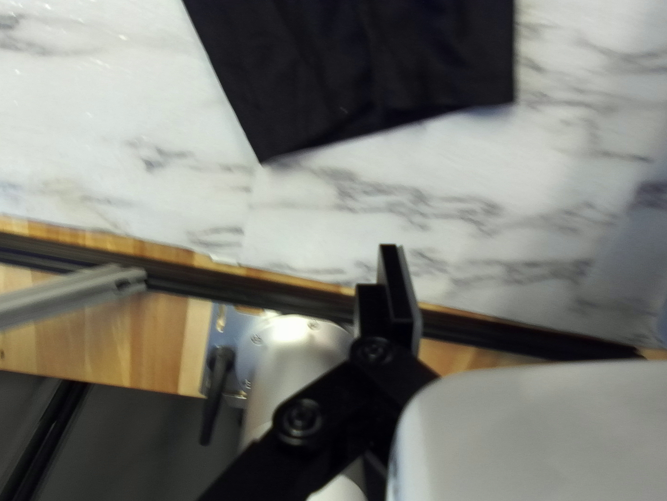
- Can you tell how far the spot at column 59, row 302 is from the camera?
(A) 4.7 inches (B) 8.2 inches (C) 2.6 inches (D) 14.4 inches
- (D) 14.4 inches
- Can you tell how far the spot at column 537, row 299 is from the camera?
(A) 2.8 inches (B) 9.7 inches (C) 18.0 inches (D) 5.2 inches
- (C) 18.0 inches
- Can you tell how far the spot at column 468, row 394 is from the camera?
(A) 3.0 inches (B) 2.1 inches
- (A) 3.0 inches
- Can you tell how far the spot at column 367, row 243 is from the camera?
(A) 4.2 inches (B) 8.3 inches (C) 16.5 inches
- (C) 16.5 inches
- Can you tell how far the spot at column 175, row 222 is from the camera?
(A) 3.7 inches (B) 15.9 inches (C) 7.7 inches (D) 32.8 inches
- (B) 15.9 inches
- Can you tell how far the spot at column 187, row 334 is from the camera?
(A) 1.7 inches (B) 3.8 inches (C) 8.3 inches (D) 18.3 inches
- (D) 18.3 inches
